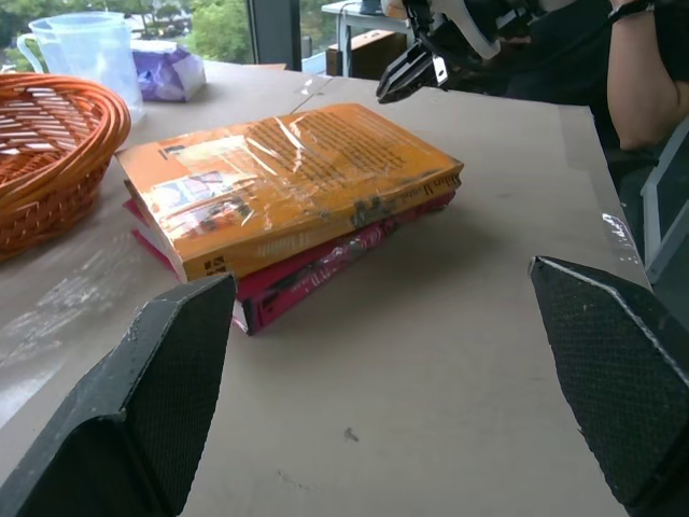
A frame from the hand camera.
(1) Is the spot at (273, 456) more than 4.9 inches from where the picture was taken? Answer yes or no.
Solution: yes
(2) Is the spot at (577, 198) more than 19 inches from where the picture was taken? Answer yes or no.
Solution: no
(3) Is the spot at (22, 141) more than 7 inches from where the picture was taken? Answer yes or no.
Solution: yes
